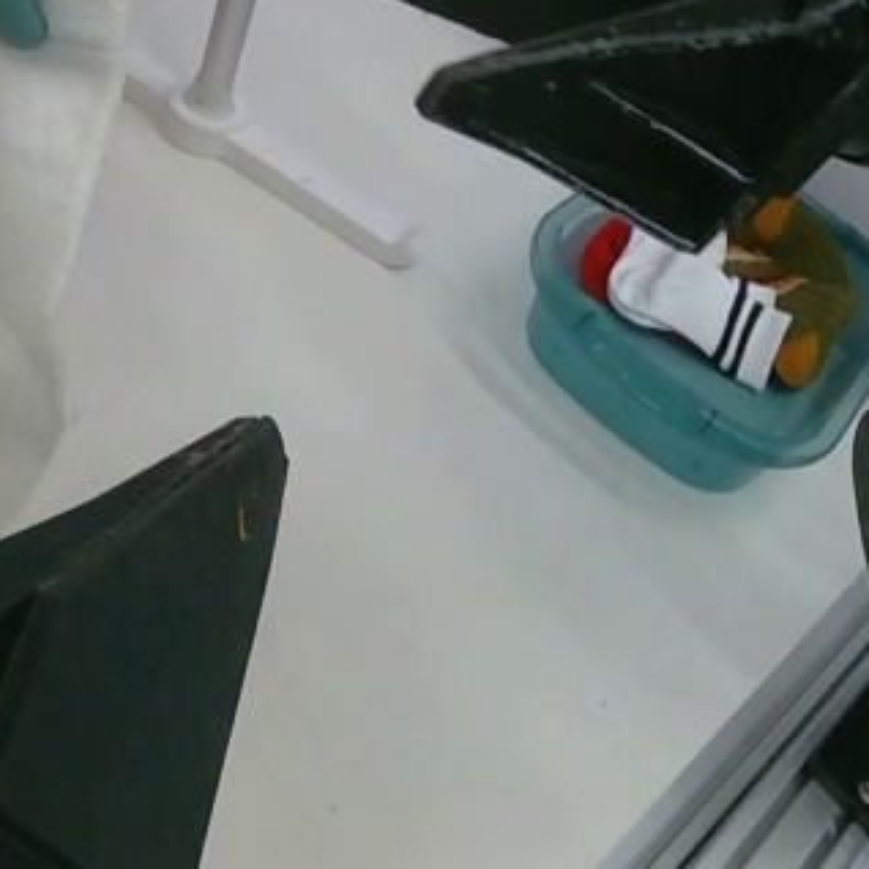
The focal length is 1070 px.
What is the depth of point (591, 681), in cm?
58.5
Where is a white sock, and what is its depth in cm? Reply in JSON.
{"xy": [665, 288], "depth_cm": 83.8}
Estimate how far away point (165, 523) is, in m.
0.11
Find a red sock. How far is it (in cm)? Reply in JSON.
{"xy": [605, 244], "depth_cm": 86.2}
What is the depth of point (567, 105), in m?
0.23
